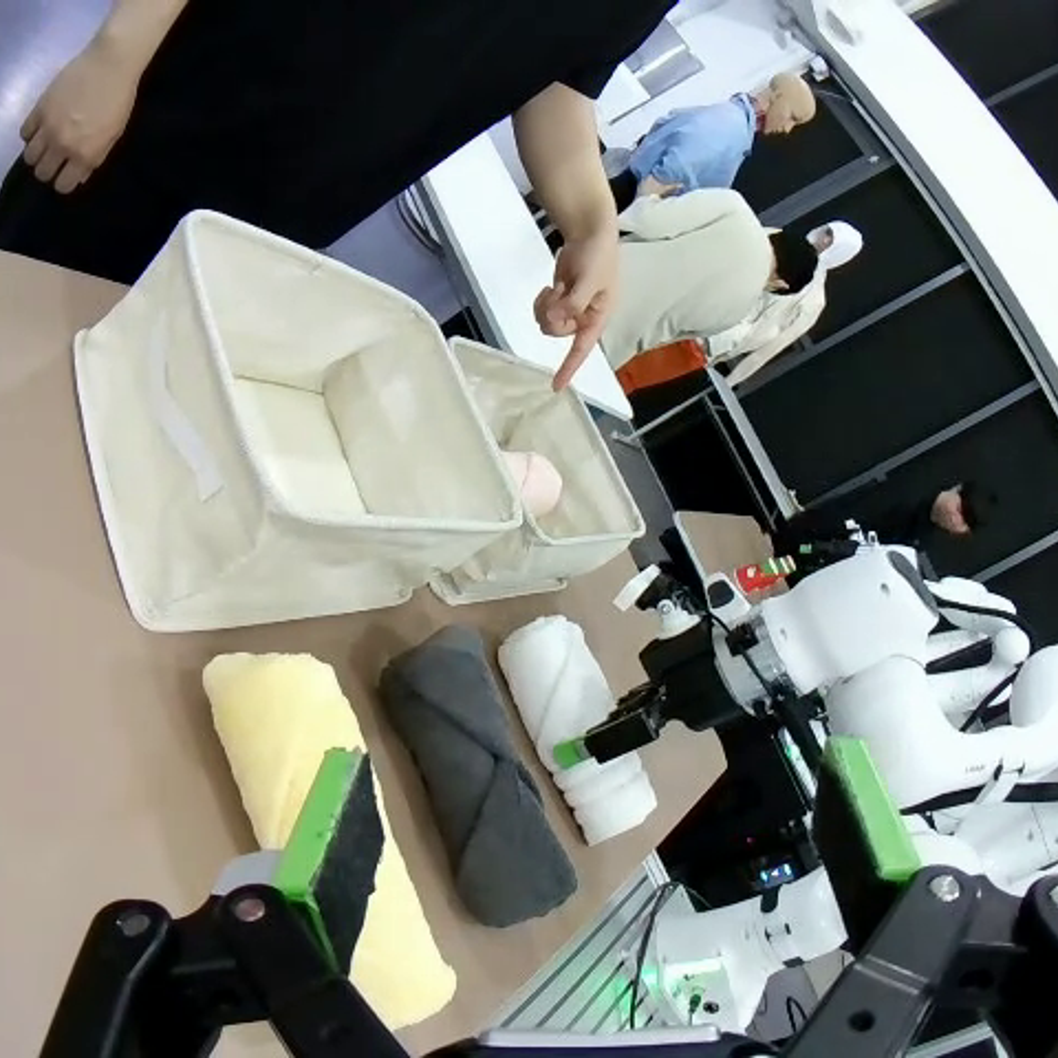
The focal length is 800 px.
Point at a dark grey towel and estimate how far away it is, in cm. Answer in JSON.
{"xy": [439, 688], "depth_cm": 53.5}
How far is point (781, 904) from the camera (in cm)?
93.6
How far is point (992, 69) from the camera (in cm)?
344.2
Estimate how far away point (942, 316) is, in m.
4.036
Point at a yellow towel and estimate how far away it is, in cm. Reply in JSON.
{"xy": [283, 710], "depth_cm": 40.2}
